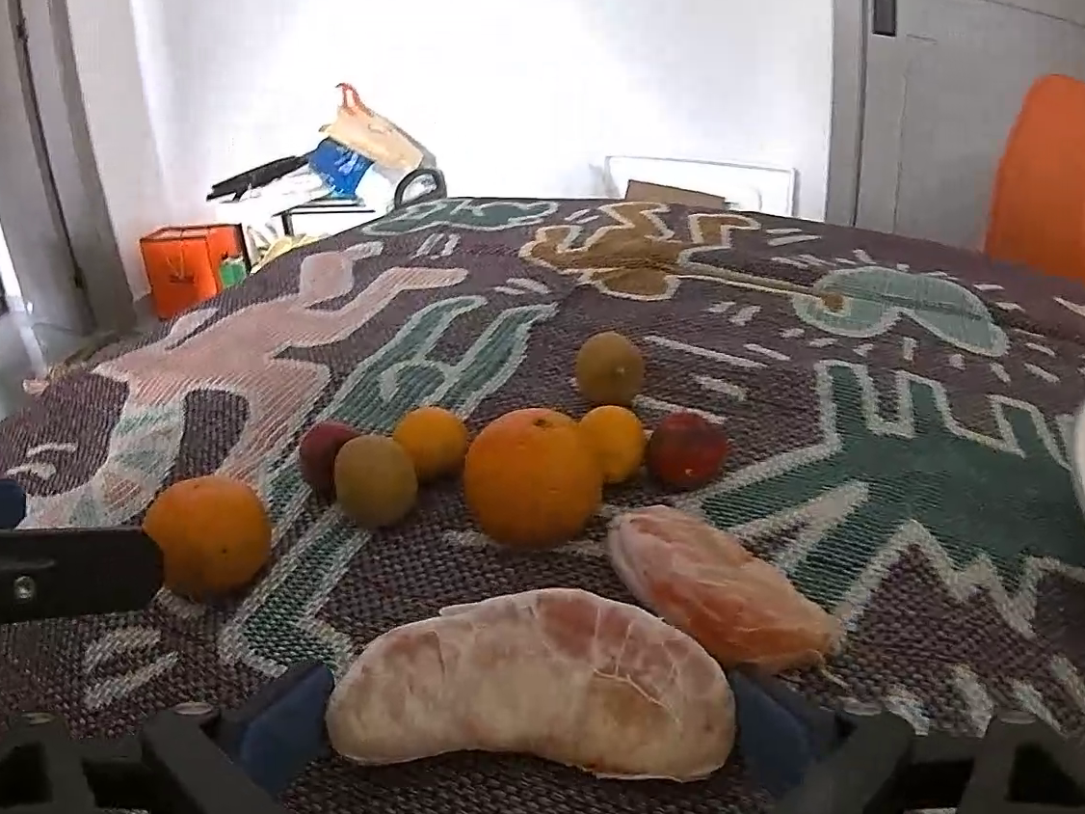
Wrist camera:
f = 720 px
[request] Which direction, right or left, would you tug the patterned cloth seen at (899, 393) to get it farther from the middle of the image?
[reply] right
[request] In a photo editor, should I drag the yellow-green fruit seen at (375, 473) right or left to bring it horizontally closer to the pale peeled fruit seen at (572, 677)?
[reply] right
[request] Tap the pale peeled fruit seen at (572, 677) on its left side, camera view. Does the pale peeled fruit seen at (572, 677) end up closer or farther, relative to the yellow-green fruit seen at (375, 473)?
[reply] farther
